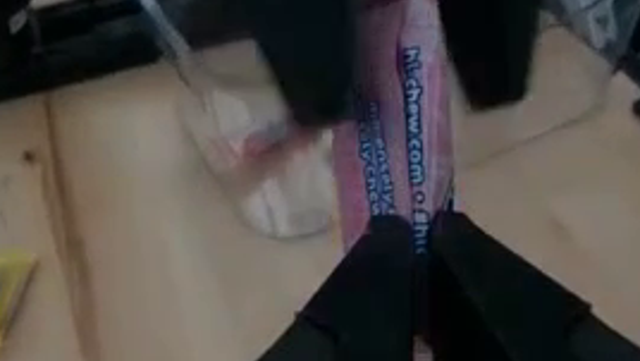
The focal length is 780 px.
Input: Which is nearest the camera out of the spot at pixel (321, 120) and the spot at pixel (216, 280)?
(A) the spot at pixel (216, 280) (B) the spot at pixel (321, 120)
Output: (B)
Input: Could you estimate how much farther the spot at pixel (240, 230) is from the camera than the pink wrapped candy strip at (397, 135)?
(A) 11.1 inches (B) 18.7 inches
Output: (A)
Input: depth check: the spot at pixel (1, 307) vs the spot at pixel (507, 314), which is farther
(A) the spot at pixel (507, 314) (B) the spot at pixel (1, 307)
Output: (B)
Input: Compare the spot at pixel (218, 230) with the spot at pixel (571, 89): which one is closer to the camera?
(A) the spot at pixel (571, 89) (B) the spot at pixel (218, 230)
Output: (B)
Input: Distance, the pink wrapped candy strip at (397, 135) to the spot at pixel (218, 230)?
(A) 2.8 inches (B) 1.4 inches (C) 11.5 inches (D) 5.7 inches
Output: (C)
